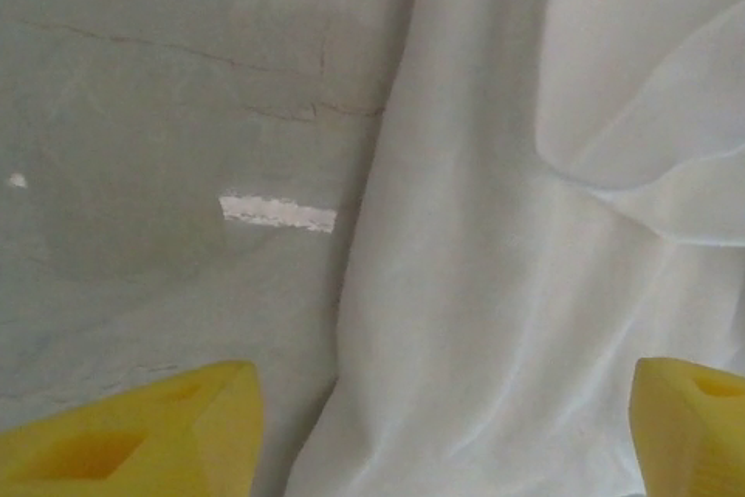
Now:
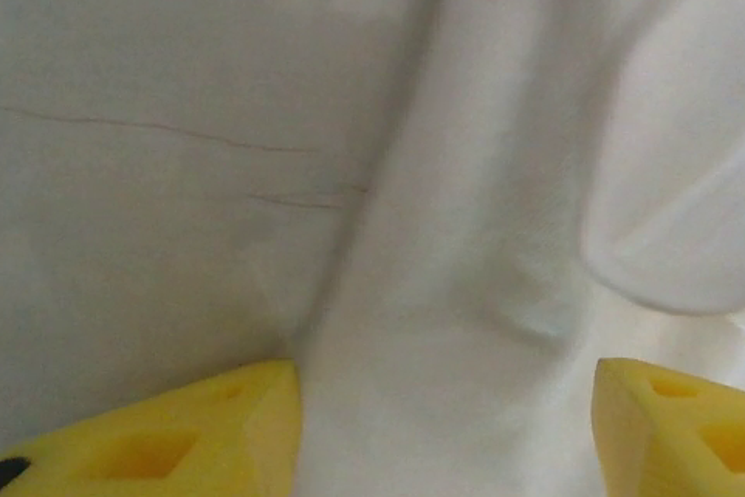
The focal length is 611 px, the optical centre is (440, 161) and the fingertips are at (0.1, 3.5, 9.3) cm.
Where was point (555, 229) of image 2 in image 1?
[512, 138]
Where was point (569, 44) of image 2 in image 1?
out of view
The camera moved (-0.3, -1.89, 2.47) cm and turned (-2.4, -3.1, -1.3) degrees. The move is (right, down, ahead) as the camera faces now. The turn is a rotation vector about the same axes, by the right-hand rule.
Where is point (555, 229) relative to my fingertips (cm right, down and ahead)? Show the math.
In image 1: (512, 138)
Lens distortion: small
With the camera's turn undone = (512, 138) rotated by (2.4, 3.1, 1.3) degrees = (547, 114)
Shift in y = 114 − 229 = -115 px
Pixels from centre = 114 − 161 = -47 px
Depth = (focal length × move down − pixels from centre × move ahead) / shift = (611 × (-1.89) − (-47) × 2.47) / (-115) = (-1154.79 − (-116.09)) / (-115) = -1038.7 / (-115) = 9.0 cm
Right of the camera = (x − centre x) × depth / focal length = (555 − 440) × 9.0 / 611 = 1.7 cm
Down from the camera = (y − centre y) × depth / focal length = (229 − 161) × 9.0 / 611 = 1.0 cm
Offset = (right, down, depth) − fingertips = (1.7, 1.0, 9.0) − (0.1, 3.5, 9.3) = (1.6, -2.5, -0.3) cm
If I closed now, would that point be between the fingertips? no
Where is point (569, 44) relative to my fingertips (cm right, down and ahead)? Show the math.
In image 1: out of view, so can't triangulate
Depth ≈ 8.5 cm
Right of the camera = (x − centre x) × depth / focal length = (569 − 440) × 8.5 / 611 = 1.8 cm
Down from the camera = (y − centre y) × depth / focal length = (44 − 161) × 8.5 / 611 = -1.6 cm
Offset = (right, down, depth) − fingertips = (1.8, -1.6, 8.5) − (0.1, 3.5, 9.3) = (1.7, -5.1, -0.8) cm
If I closed now, would that point be between the fingertips? no
